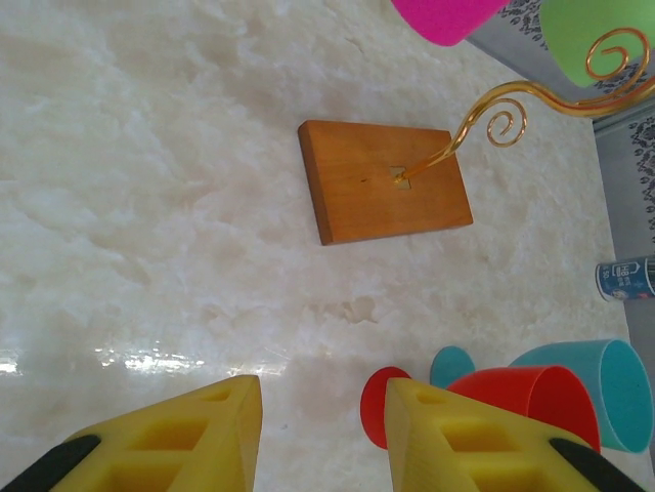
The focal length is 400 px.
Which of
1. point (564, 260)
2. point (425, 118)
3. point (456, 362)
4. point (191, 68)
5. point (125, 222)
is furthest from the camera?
point (564, 260)

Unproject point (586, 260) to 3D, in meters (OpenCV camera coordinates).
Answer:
(0.443, 0.019, 0.664)

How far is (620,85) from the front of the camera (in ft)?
2.46

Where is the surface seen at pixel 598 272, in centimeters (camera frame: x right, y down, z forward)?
(46.6, 3.8, 67.0)

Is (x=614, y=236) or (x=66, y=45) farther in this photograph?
(x=614, y=236)

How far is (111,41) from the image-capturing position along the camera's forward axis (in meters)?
0.32

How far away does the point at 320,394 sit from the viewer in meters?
0.35

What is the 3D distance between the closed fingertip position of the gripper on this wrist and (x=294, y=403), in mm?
261

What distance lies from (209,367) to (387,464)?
0.20 metres

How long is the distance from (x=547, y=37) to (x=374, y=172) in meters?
0.18

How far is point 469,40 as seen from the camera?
2.146 ft

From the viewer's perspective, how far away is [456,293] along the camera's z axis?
0.47 metres

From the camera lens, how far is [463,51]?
0.60 meters

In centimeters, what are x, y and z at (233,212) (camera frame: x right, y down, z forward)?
(-7.4, -3.1, 34.4)

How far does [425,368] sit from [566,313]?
1.021 ft

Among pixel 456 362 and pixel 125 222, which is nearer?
pixel 125 222

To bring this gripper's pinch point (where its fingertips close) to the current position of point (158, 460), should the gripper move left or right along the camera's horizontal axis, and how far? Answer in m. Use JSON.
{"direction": "left", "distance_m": 0.024}

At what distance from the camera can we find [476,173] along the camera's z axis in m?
0.55

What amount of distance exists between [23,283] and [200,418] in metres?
0.25

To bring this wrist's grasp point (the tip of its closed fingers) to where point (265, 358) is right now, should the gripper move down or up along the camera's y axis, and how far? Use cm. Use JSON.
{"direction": "down", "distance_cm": 5.5}

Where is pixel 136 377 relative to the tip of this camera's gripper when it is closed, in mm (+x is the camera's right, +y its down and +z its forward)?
(-129, 55, 184)

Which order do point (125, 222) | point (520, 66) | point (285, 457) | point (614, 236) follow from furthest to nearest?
point (614, 236) > point (520, 66) > point (285, 457) > point (125, 222)

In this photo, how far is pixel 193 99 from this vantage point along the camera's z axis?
34.6 centimetres

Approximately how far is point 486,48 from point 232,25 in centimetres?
47.7

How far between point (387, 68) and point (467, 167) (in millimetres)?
167

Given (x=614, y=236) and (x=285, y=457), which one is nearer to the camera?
(x=285, y=457)

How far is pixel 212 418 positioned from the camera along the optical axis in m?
0.07
